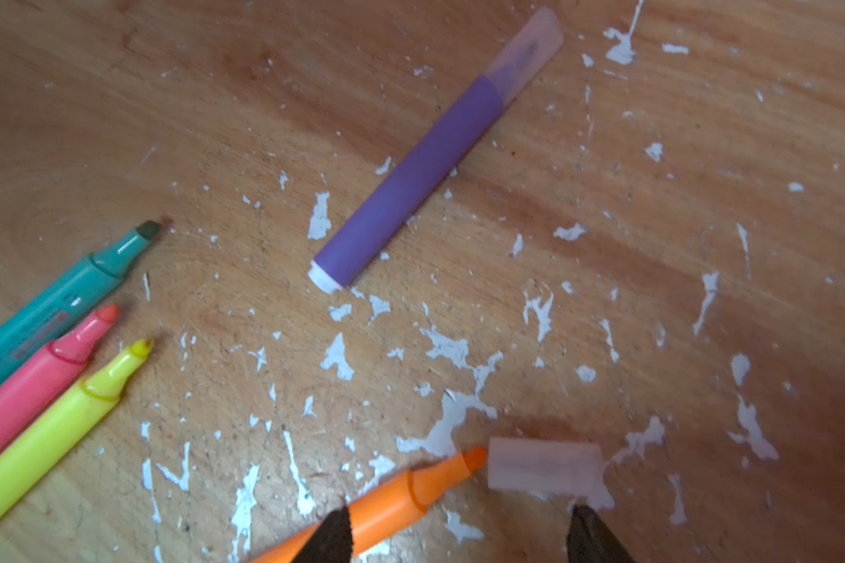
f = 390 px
Q1. Image-space vertical direction needed to move the blue pen at (56, 312) onto the purple pen at (475, 110): up or down?
A1. up

Q2. Which is it in the photo: is the blue pen at (56, 312) to the left or to the right of the purple pen at (475, 110)?
A2. left

Q3. To end up at the yellow pen at (75, 407), should the purple pen at (475, 110) be nudged left or right?
A3. left

Q4. When the yellow pen at (75, 407) is moved to the blue pen at (56, 312), is the motion up or down in the image?
A4. up

Q5. From this view, does the purple pen at (475, 110) appear narrower than 1.5 inches?
A5. yes

